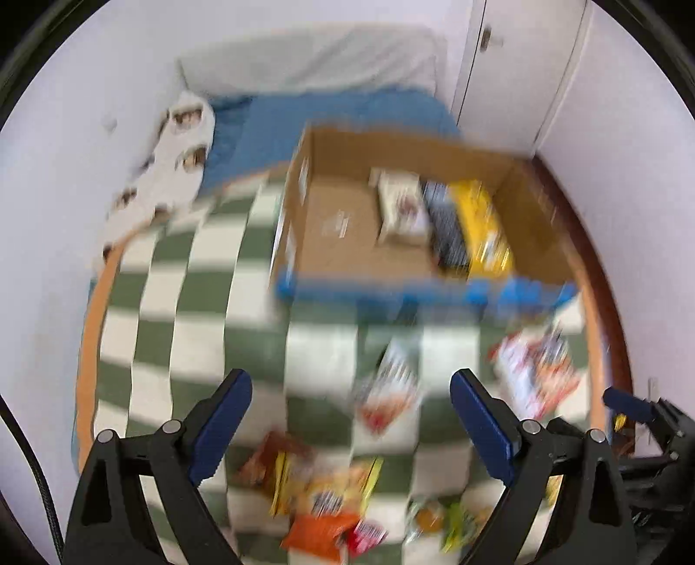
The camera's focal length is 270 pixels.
Does the surface at 307,363 appear closer to the camera than the surface at 292,107 in this picture? Reply YES or NO.
YES
What is the distance between the camera and the surface at 535,374? Tell me briefly.
The surface at 535,374 is at a depth of 29.1 cm.
What is the direct line distance between the surface at 535,374 and the surface at 147,154? Answer in a sentence.
A string stretched from the surface at 535,374 to the surface at 147,154 would measure 154.6 cm.
Range to the surface at 147,154? Answer in a sentence.
In this image, the depth of the surface at 147,154 is roughly 85.6 cm.
distance the surface at 292,107 and the surface at 309,165
Answer in a sentence.
Measured point to point, the surface at 292,107 and the surface at 309,165 are 112.1 cm apart.
Need the closer of the surface at 309,165 and the surface at 342,508 to the camera. Answer in a sentence.
Looking at the surface at 309,165 and the surface at 342,508, the camera sits closer to the surface at 342,508.
Let me know the depth of the surface at 257,305. Answer in a sentence.
In this image, the depth of the surface at 257,305 is roughly 29.2 cm.
